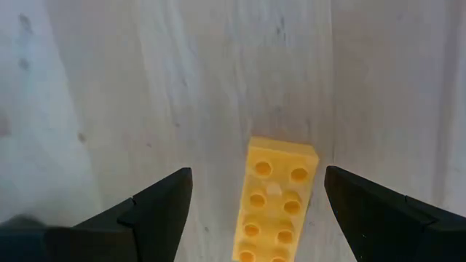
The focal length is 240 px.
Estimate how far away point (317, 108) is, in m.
0.12
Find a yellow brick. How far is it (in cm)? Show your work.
Pixel: (282, 162)
Opposite edges: (242, 198), (306, 208)
Span in the image = √((306 − 242)² + (208 − 198)²) = 65 px
True span ≈ 3.0 cm
Distance = focal length × true span ÷ span in the image = 240 × 3.0 ÷ 65 = 11.1 cm
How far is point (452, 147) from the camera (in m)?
0.11
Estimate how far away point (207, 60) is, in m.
0.12
